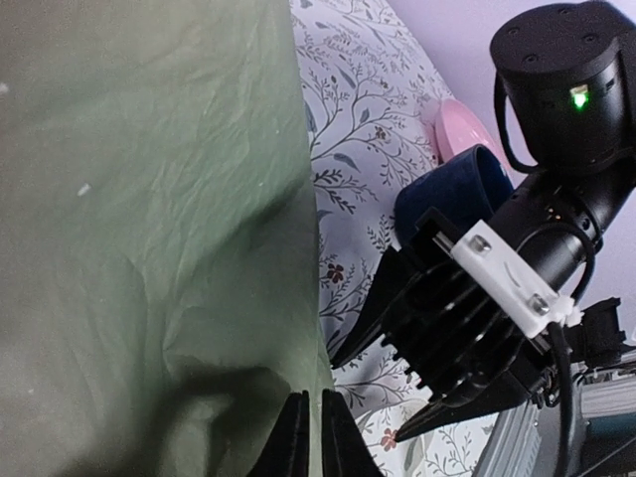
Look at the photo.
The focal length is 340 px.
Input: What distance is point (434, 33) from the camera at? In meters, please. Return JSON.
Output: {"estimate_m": 0.515}
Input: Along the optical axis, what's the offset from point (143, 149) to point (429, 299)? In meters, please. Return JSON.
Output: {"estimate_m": 0.022}
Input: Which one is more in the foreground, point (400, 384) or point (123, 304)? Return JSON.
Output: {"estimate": "point (123, 304)"}
